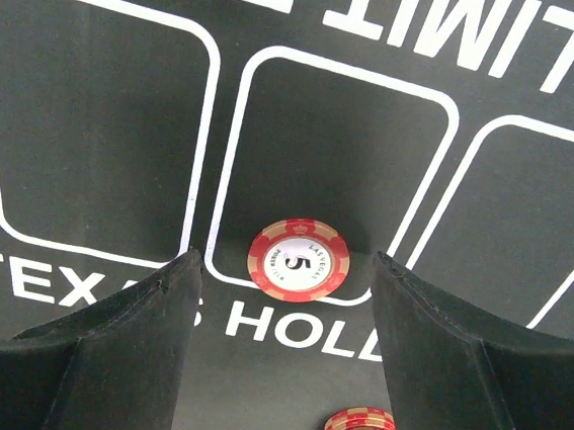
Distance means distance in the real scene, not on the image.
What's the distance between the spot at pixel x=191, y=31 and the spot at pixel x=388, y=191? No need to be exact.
8 centimeters
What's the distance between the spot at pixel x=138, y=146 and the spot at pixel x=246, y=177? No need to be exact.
4 centimeters
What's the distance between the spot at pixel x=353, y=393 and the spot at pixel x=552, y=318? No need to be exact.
10 centimeters
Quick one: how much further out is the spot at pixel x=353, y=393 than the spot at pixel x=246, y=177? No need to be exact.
7 centimeters
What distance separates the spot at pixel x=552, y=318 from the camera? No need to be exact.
18 centimeters
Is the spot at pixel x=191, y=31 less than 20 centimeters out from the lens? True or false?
true
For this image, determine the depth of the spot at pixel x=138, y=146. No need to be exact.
13 centimeters
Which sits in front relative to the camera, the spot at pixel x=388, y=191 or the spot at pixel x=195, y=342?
the spot at pixel x=388, y=191
